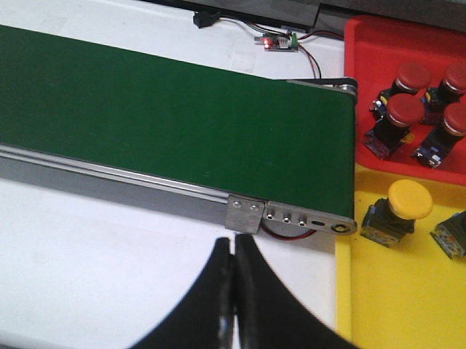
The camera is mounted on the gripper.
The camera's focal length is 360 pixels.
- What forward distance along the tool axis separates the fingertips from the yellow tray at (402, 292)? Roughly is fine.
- 18 cm.
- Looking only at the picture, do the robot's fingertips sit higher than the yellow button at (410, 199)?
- No.
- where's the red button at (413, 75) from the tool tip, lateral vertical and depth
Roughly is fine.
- 19 cm right / 2 cm up / 31 cm forward.
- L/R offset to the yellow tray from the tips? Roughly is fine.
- 16 cm right.
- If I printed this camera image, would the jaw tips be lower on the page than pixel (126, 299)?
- No.
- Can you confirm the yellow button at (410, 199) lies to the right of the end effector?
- Yes.
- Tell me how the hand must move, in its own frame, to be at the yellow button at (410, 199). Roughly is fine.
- 15 cm right / 7 cm down / 18 cm forward.
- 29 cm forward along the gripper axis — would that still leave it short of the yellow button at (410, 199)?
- No.
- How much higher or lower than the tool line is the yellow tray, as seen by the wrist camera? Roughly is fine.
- 16 cm down.
